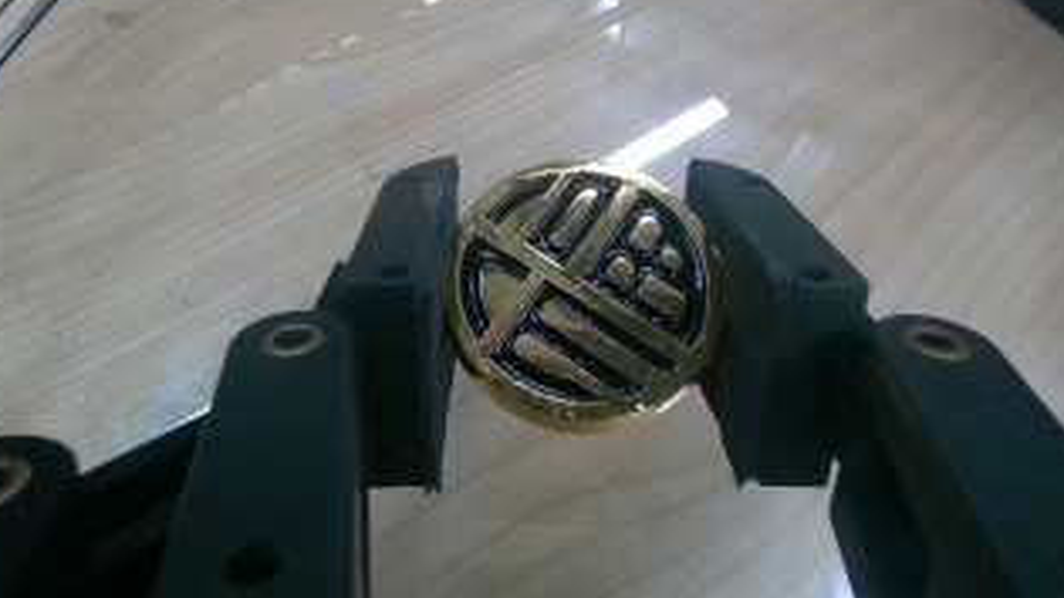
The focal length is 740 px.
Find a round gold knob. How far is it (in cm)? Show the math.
Position in the image: (582, 295)
Edges: (582, 163), (582, 427)
Span in pixels = 427 - 163 = 264 px
Real span: about 3.4 cm
Distance = focal length * real span / span in pixels = 740 * 3.4 / 264 = 9.5 cm
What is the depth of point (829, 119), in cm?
18.4
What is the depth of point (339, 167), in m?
0.177
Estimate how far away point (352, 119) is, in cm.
18.5
